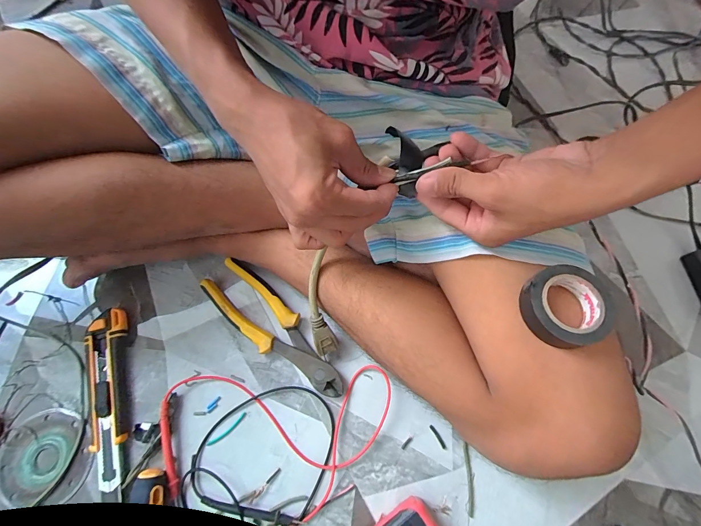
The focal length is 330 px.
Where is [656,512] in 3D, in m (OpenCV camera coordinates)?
(0.309, 0.252, 0.336)

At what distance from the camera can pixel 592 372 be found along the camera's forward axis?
24.0 centimetres

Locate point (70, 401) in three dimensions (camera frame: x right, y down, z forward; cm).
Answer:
(-29.8, 14.7, 35.4)

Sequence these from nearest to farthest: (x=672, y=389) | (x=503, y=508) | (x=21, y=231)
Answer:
(x=21, y=231) → (x=503, y=508) → (x=672, y=389)

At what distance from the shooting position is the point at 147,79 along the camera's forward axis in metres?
0.295

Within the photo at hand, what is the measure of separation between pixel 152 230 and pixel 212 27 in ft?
0.587

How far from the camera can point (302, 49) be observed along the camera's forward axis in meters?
0.303

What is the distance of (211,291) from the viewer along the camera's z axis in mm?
379

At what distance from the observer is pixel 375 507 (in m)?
0.329

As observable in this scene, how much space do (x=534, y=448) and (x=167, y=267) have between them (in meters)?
0.416

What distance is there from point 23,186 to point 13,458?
0.281m

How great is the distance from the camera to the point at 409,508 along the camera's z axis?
1.019 feet

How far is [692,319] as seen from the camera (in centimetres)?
39.8

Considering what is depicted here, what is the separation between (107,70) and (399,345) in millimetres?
341

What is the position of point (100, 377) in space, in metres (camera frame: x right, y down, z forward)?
(-0.264, 0.121, 0.352)

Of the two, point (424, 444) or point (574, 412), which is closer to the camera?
point (574, 412)

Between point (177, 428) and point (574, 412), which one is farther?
point (177, 428)

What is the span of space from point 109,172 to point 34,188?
0.166 feet

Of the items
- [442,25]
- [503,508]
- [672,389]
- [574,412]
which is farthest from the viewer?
[672,389]

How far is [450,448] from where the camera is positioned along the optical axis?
0.347 metres

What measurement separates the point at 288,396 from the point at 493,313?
23.1 cm

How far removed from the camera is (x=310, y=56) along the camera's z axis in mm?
303

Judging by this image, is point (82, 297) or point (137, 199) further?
point (82, 297)
